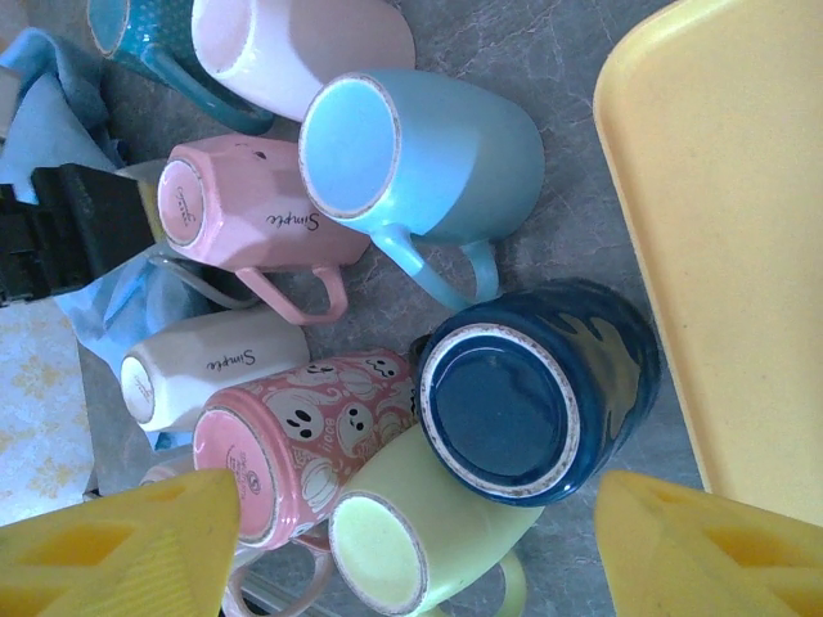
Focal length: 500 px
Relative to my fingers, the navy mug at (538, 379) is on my right.
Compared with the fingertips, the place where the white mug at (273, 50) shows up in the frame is higher.
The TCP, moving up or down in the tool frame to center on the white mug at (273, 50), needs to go 0.077 m up.
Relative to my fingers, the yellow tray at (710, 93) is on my right.
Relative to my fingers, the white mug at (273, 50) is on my left.
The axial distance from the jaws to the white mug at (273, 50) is 0.197 m.
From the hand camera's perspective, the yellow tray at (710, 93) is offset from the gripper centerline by 0.061 m up.
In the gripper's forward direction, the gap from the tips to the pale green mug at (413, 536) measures 0.077 m.
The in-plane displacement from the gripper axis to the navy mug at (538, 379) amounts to 0.044 m right and 0.034 m down.
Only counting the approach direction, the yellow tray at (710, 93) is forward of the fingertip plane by 0.159 m.
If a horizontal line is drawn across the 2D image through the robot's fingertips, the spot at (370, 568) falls below it.
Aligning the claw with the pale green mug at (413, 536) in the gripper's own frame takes 0.002 m left and 0.106 m down.
